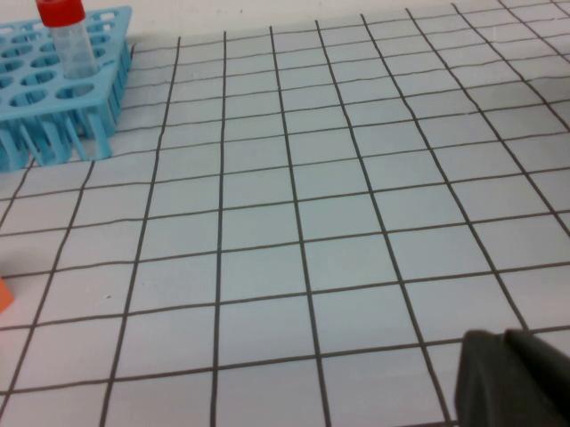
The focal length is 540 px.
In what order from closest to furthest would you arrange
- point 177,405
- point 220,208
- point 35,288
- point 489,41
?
point 177,405
point 35,288
point 220,208
point 489,41

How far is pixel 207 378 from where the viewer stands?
0.247 meters

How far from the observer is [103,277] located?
0.300m

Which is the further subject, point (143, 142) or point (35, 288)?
point (143, 142)

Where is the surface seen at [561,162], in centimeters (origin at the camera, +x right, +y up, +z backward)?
(18.0, 3.7, -34.5)

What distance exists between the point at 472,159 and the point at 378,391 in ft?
0.610

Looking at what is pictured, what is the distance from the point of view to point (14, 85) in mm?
384

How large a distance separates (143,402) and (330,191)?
17.0cm

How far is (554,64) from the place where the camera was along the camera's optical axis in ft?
1.450

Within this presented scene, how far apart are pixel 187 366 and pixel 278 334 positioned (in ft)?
0.148

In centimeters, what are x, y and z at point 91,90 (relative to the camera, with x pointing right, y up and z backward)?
(-12.9, 9.1, -37.5)

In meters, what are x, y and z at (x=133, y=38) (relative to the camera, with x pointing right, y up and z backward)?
(-0.147, 0.185, -0.549)

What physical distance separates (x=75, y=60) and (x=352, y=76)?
219mm

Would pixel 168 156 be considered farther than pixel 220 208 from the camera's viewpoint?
Yes

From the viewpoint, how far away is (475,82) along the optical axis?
1.415ft

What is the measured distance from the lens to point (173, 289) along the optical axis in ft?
0.950

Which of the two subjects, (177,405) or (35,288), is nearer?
(177,405)

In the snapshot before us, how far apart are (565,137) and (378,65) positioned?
0.552ft

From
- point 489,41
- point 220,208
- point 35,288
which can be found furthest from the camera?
point 489,41

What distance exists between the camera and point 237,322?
0.884ft

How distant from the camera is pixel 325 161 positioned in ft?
1.206

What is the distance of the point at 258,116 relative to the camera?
1.376 ft

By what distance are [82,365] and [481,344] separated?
0.681 feet
